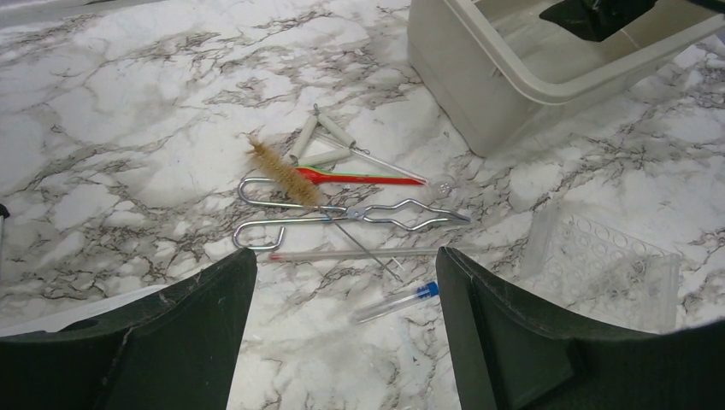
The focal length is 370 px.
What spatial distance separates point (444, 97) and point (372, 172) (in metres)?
0.12

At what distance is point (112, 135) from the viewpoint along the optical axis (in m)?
0.38

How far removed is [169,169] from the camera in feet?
1.23

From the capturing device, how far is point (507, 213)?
1.293ft

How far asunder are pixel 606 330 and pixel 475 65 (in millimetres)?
297

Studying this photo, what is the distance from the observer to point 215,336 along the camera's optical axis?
105mm

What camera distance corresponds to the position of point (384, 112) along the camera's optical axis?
0.43 m

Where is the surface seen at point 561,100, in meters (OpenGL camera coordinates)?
(0.145, 0.081, -0.273)

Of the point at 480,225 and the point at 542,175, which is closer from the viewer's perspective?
the point at 480,225

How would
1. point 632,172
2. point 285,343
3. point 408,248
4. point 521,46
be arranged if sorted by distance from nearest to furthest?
point 285,343, point 408,248, point 632,172, point 521,46

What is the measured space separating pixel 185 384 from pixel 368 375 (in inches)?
10.35

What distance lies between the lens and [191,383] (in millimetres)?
91

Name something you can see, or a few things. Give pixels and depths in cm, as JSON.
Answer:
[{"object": "lone blue-capped tube", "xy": [394, 301], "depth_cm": 34.8}, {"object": "beige tub", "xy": [478, 94], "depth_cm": 34.2}]

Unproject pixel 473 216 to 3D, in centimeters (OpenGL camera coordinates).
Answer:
(11.3, -0.8, -38.9)

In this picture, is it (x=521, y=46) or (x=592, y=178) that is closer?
(x=592, y=178)

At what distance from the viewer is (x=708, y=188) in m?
0.43

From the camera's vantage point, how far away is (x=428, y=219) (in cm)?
38.3

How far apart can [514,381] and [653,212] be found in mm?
447
